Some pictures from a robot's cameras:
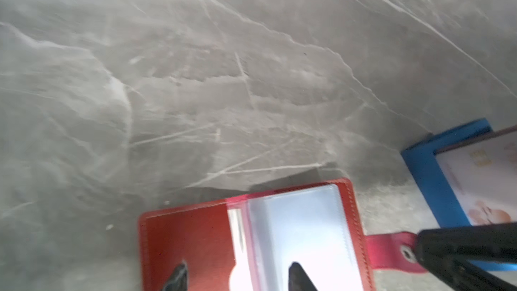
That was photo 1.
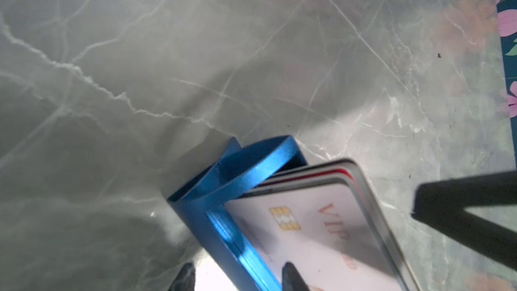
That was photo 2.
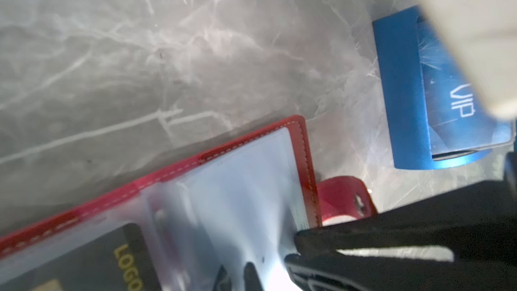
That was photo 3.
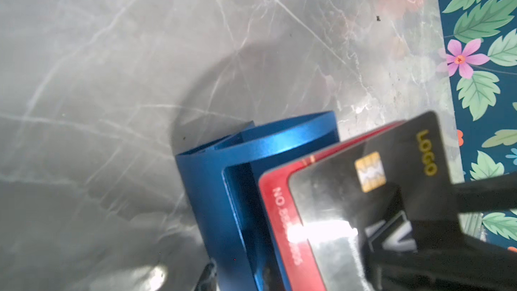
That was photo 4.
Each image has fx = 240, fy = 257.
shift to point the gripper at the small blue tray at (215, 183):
0.4 inches left, 1.5 inches up.
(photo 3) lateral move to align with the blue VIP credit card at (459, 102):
5.5 inches right.
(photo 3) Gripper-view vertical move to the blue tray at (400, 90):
Up.
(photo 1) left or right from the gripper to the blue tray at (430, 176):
Right.
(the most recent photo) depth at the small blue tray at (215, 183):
3.1 inches.
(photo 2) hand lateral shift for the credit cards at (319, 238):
1.0 inches right.
